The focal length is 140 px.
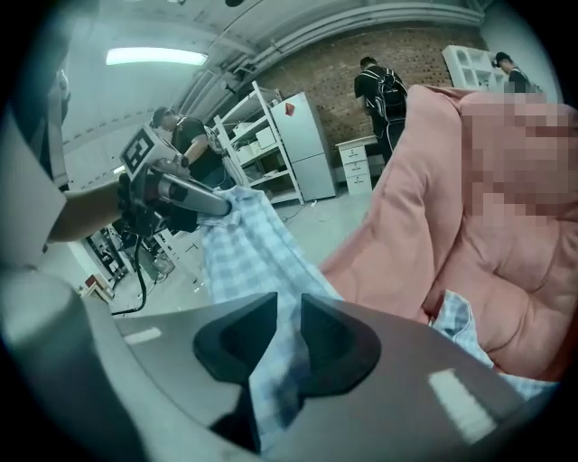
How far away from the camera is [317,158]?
171.9 centimetres

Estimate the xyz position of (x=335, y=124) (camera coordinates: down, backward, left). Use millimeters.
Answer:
(-1623, -1822, -680)

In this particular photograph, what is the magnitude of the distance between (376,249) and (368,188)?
1.866m

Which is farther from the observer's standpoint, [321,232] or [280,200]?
[280,200]

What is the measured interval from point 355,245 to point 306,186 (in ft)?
6.399

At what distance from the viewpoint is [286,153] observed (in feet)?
6.054

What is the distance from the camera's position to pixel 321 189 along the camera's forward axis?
1961 millimetres

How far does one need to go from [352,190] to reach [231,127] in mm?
2571

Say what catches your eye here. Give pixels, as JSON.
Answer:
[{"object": "shirt", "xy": [249, 253]}]

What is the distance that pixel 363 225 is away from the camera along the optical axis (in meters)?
0.201

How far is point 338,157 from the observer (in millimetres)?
2031

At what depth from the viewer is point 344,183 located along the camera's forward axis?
2.252 metres

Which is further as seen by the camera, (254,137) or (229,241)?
(254,137)

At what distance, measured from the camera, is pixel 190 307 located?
101.7 centimetres

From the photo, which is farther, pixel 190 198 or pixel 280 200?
pixel 280 200

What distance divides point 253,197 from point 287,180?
2.333 metres

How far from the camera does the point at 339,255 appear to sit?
196 millimetres

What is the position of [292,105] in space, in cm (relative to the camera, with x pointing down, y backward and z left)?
(-156.6, -140.6, 1.2)
